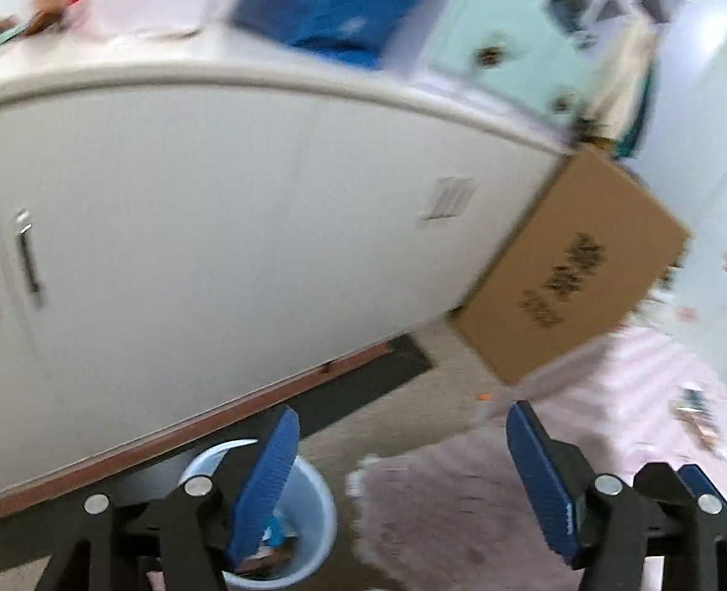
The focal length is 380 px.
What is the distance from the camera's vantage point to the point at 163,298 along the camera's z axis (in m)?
0.474

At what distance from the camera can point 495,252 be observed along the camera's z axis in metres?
1.208

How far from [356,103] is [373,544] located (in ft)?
2.130

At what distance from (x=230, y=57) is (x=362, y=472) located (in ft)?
1.897

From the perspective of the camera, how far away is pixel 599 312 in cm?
99.7

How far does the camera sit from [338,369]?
3.518ft

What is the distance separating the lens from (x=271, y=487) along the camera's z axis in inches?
3.45

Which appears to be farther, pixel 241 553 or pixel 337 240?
pixel 337 240

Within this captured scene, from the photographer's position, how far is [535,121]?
92.5 centimetres

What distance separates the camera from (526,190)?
3.236 ft

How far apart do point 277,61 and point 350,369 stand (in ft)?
2.877

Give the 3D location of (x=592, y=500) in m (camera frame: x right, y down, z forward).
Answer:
(0.050, 0.046, 0.064)

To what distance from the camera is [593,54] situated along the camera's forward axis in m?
0.881

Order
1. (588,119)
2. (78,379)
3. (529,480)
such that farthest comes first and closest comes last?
(588,119) > (78,379) > (529,480)

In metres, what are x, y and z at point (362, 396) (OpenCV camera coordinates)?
(-0.005, 0.286, 1.043)

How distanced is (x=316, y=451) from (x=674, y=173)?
176.8 cm

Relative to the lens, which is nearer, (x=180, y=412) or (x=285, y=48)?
(x=285, y=48)

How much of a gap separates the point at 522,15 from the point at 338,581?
126.2cm

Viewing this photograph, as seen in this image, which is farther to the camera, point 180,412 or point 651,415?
point 180,412

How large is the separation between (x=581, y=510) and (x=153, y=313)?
1.780 ft

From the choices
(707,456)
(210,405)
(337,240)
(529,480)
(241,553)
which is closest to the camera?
(241,553)

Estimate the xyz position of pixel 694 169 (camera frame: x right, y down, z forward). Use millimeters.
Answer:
(1412, -581, 1096)

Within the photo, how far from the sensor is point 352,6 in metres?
0.460
